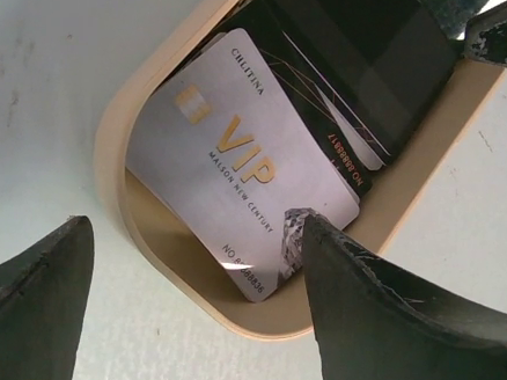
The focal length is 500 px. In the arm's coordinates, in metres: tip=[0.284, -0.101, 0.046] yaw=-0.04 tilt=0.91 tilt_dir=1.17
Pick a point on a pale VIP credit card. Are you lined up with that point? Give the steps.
Pale VIP credit card: pixel (228, 159)
Where the gripper would land if lowered straight down: (171, 217)
Gap right in the image: about 0.018 m
Gap up in the image: about 0.019 m
Image right, in the arm's axes = (cos(yaw), sin(yaw)) = (cos(-0.04), sin(-0.04)) = (0.999, -0.040)
Image up, in the arm's axes = (-sin(yaw), cos(yaw)) = (0.040, 0.999)
Move = gap right * image right + gap up * image up = 0.018 * (0.999, -0.040) + 0.019 * (0.040, 0.999) = (0.019, 0.018) m
Target = tip + move = (0.284, -0.101) + (0.019, 0.018) = (0.303, -0.083) m
Length of the move = sqrt(0.019^2 + 0.018^2) = 0.026 m
Lined up (within 0.02 m)? 0.026 >= 0.02, so no
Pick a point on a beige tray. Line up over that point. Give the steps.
Beige tray: pixel (276, 319)
Where the gripper would land if lowered straight down: (171, 217)
Gap right in the image: about 0.033 m
Gap up in the image: about -0.036 m
Image right, in the arm's axes = (cos(yaw), sin(yaw)) = (cos(-0.04), sin(-0.04)) = (0.999, -0.040)
Image up, in the arm's axes = (-sin(yaw), cos(yaw)) = (0.040, 0.999)
Move = gap right * image right + gap up * image up = 0.033 * (0.999, -0.040) + (-0.036) * (0.040, 0.999) = (0.032, -0.037) m
Target = tip + move = (0.284, -0.101) + (0.032, -0.037) = (0.316, -0.138) m
Length of the move = sqrt(0.032^2 + (-0.037)^2) = 0.049 m
Lined up before moving (within 0.02 m)? 0.049 >= 0.02, so no
